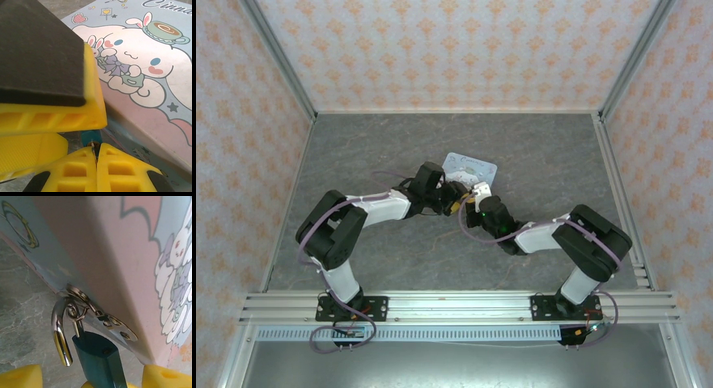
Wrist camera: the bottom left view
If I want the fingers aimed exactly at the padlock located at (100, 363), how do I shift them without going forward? Right 0.1 in, then up 0.3 in
